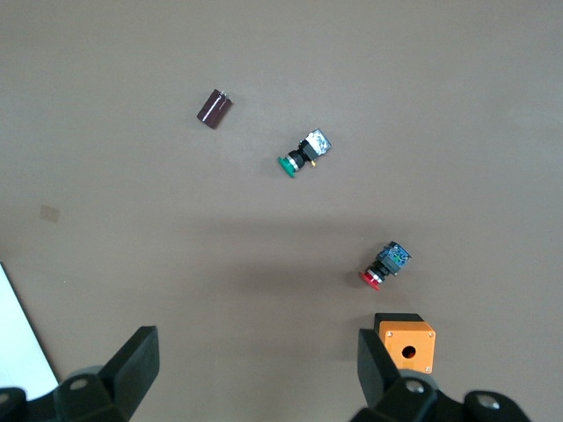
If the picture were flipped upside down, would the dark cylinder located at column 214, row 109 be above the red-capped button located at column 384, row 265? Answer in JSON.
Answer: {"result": "no"}
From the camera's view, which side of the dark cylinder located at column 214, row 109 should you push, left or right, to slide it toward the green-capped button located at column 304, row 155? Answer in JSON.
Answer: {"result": "left"}
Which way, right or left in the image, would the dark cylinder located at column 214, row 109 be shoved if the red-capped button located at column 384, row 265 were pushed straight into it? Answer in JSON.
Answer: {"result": "left"}
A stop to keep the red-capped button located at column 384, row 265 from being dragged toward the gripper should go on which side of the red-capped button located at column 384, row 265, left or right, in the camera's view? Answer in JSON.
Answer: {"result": "left"}
